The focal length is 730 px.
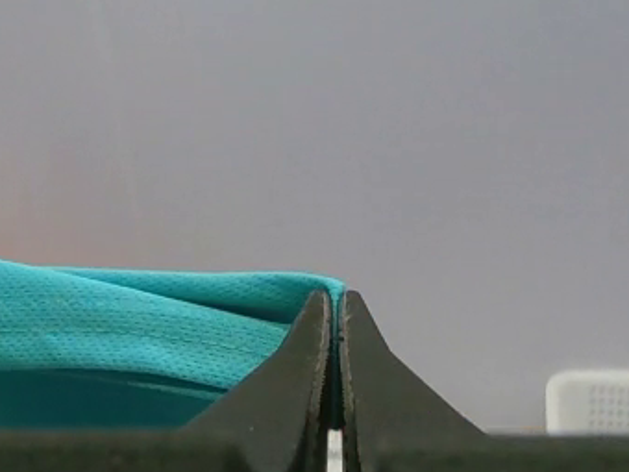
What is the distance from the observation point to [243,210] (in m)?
0.906

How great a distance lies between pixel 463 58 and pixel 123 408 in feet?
2.117

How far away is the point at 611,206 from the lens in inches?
29.95

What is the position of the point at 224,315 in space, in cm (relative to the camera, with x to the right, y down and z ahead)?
(-2.0, 1.8, 16.3)

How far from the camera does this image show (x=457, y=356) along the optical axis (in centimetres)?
90.2

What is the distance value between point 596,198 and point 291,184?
34.6 centimetres

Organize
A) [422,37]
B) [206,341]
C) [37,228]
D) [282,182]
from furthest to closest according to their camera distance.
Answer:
[37,228] > [282,182] > [422,37] > [206,341]

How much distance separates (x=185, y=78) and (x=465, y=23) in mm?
330

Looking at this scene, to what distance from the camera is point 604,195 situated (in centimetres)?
75.8

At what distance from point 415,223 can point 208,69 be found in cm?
29.7

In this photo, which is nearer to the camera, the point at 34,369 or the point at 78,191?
the point at 34,369

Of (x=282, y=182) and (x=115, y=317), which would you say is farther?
(x=282, y=182)

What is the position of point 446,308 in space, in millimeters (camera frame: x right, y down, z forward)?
(160, 87, 876)

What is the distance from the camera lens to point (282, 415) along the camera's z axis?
0.275ft

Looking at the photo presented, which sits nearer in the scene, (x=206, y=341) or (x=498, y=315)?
(x=206, y=341)

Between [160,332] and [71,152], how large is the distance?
84.7 centimetres

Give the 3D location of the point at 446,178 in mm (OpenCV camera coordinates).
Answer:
(148, -64, 804)

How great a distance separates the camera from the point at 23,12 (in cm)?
88.0

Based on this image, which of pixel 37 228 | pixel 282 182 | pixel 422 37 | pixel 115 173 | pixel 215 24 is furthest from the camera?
pixel 37 228

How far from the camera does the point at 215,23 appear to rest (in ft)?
2.652

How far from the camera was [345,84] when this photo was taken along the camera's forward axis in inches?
31.23

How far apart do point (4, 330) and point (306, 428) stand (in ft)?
0.356

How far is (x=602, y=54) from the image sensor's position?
2.285 ft
